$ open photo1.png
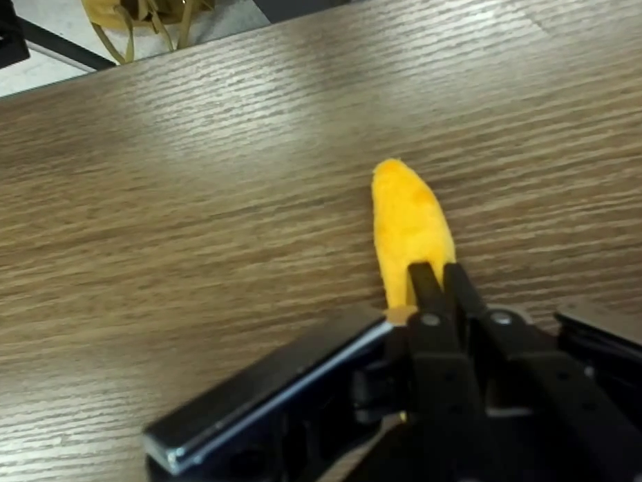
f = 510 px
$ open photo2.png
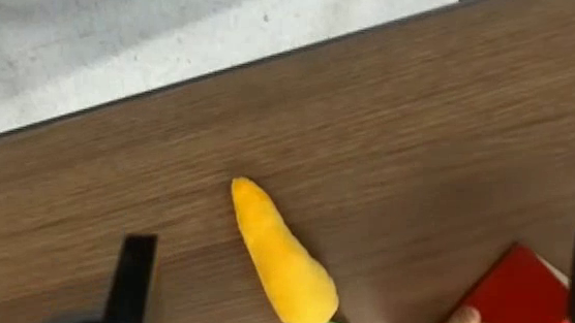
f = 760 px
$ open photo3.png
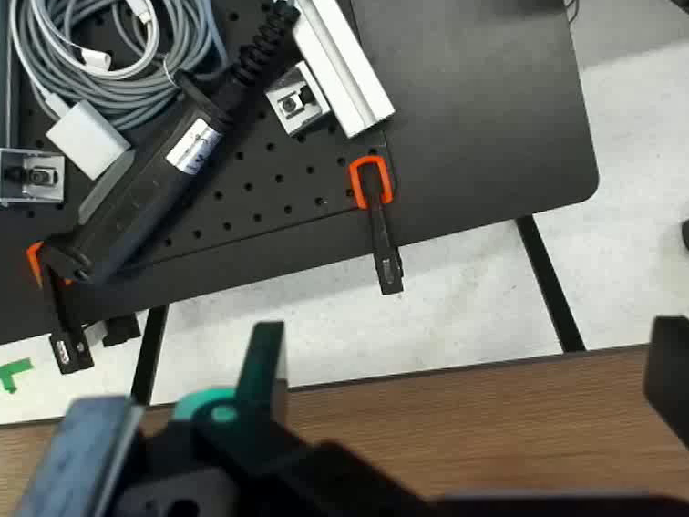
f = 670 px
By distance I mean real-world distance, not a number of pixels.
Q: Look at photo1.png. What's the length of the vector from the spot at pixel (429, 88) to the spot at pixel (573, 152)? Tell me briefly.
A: Best guess: 5.8 cm.
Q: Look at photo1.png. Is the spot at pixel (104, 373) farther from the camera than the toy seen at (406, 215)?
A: Yes.
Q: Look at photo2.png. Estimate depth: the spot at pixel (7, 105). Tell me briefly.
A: 114.3 cm.
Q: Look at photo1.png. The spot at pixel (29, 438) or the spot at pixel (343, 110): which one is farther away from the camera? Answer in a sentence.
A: The spot at pixel (29, 438) is further away.
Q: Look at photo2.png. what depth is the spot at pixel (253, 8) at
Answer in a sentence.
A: I'd estimate 112.8 cm.
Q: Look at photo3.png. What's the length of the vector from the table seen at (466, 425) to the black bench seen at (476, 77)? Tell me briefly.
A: About 28.9 cm apart.
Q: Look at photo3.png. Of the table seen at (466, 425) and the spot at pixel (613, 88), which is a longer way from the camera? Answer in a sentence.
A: The farther one is the spot at pixel (613, 88).
